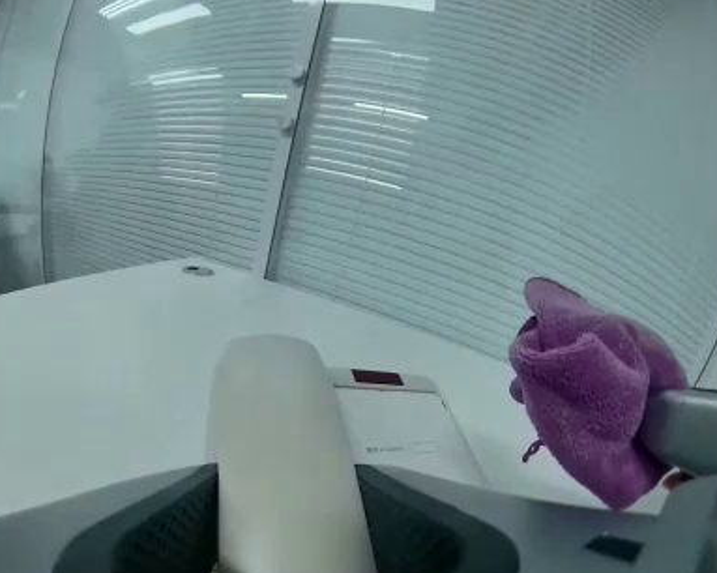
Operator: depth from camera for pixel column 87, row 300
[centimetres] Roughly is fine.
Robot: 28
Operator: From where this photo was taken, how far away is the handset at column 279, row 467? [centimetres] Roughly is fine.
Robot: 8
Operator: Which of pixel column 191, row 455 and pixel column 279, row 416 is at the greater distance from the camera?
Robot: pixel column 191, row 455
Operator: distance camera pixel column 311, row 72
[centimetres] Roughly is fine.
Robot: 52
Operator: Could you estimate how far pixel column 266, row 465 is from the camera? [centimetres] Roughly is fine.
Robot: 8
